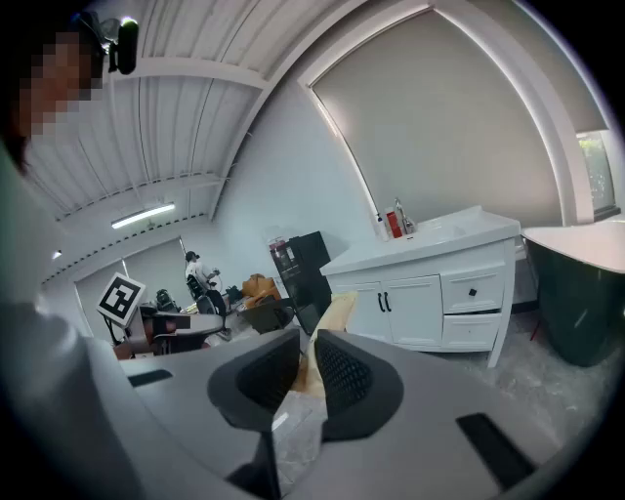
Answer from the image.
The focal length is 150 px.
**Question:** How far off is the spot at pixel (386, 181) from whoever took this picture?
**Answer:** The spot at pixel (386, 181) sits about 1083mm away.

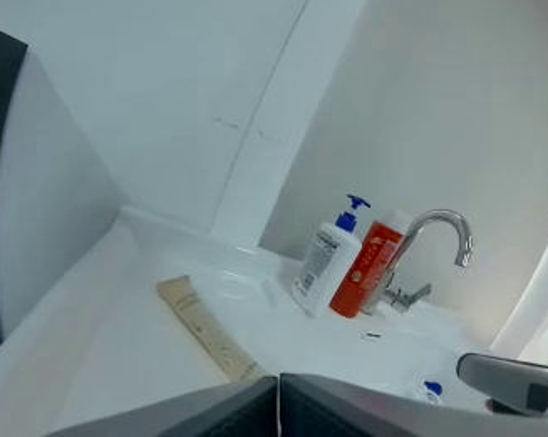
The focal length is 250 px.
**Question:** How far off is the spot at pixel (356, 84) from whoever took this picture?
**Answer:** The spot at pixel (356, 84) sits about 585mm away.

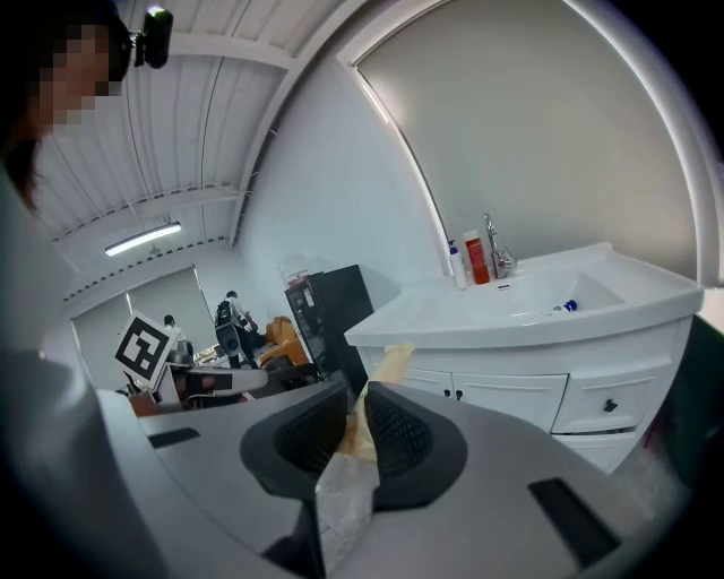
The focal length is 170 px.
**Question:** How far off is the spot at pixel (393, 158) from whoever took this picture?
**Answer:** The spot at pixel (393, 158) sits about 762mm away.

